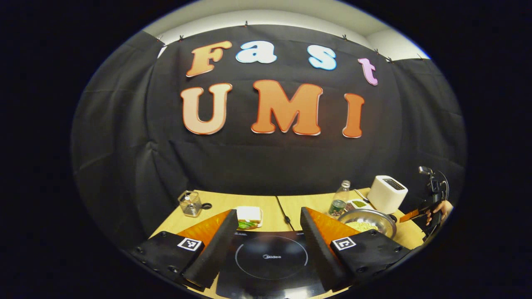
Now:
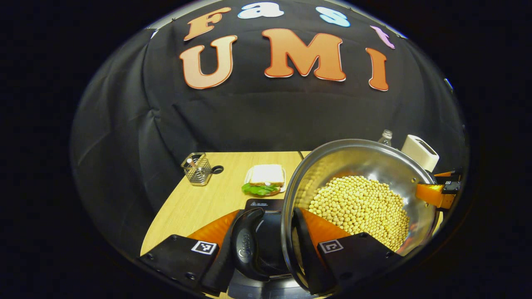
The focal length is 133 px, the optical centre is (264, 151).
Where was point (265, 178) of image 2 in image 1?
[246, 216]
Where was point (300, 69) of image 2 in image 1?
[281, 126]
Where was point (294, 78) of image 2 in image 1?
[275, 133]
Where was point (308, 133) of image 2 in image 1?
[285, 179]
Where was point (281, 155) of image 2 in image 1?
[260, 199]
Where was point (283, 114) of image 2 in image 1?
[264, 163]
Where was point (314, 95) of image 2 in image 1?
[291, 148]
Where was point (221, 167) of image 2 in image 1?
[209, 205]
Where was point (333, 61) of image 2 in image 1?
[311, 115]
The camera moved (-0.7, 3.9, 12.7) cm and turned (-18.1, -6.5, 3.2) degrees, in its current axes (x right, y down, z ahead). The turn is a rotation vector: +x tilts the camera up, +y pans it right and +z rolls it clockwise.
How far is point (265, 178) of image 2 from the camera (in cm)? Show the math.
In image 1: (246, 216)
Lens distortion: too large to triangulate
Depth: about 41.1 cm
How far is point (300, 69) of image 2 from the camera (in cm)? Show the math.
In image 1: (281, 126)
Lens distortion: too large to triangulate
Depth: about 44.6 cm
